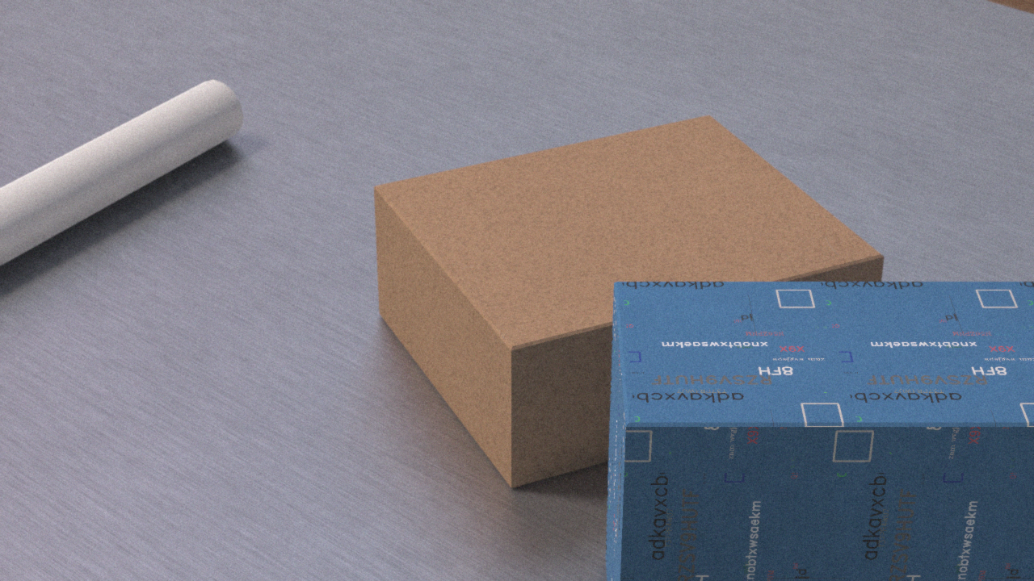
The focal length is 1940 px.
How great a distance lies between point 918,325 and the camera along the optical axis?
50.4 centimetres

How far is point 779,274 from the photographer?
2.008ft

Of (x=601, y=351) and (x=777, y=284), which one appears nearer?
(x=777, y=284)

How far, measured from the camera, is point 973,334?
500 millimetres

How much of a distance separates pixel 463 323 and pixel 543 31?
32.2 cm

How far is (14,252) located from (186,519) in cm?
16.9

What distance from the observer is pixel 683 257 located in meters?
0.62

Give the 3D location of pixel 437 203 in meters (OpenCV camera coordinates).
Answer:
(-0.027, -0.029, 0.652)

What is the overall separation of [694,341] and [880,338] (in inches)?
1.88

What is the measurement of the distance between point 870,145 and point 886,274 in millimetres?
105

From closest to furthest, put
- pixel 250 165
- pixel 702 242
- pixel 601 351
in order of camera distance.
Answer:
pixel 601 351 → pixel 702 242 → pixel 250 165

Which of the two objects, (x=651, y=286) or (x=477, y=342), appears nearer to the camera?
(x=651, y=286)

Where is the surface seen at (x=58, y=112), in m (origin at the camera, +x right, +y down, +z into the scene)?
(-0.196, -0.076, 0.830)

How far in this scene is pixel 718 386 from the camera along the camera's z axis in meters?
0.48

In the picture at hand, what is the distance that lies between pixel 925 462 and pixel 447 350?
0.20m

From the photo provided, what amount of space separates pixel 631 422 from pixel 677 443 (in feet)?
0.04

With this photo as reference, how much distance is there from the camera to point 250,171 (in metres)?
0.78

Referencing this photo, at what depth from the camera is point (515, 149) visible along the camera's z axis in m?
0.80

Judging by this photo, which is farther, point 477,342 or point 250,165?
point 250,165

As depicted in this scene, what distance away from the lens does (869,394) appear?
1.564ft

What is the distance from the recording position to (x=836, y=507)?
47.9 cm

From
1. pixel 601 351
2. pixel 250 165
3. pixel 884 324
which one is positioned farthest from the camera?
pixel 250 165

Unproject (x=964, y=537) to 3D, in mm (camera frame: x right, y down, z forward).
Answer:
(111, 62, 484)
